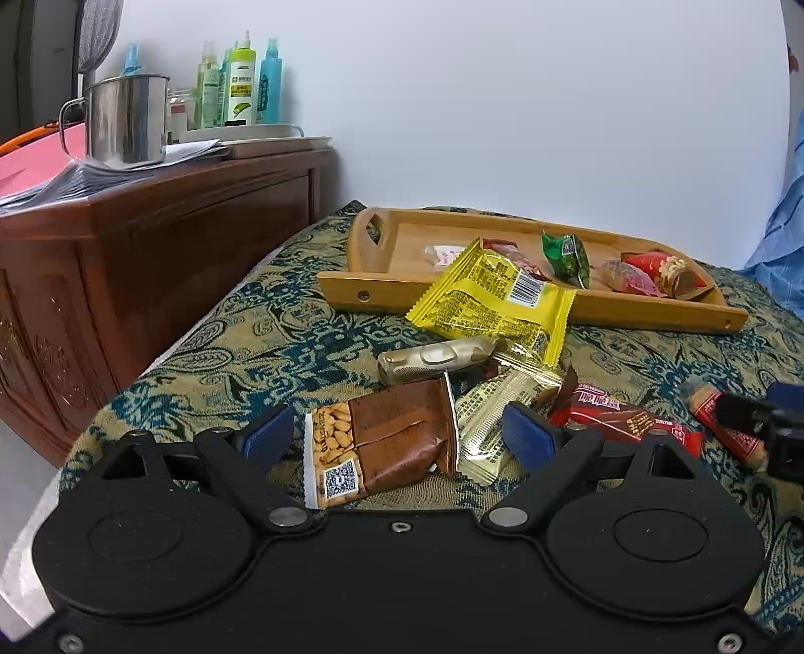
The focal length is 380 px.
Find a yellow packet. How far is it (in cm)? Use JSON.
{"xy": [481, 296], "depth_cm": 21.3}
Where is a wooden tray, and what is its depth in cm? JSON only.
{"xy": [397, 253], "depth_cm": 34.7}
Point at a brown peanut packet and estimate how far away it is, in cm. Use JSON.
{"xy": [381, 441], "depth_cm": 14.1}
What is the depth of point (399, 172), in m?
0.641
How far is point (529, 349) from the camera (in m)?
0.193
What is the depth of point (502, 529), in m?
0.056
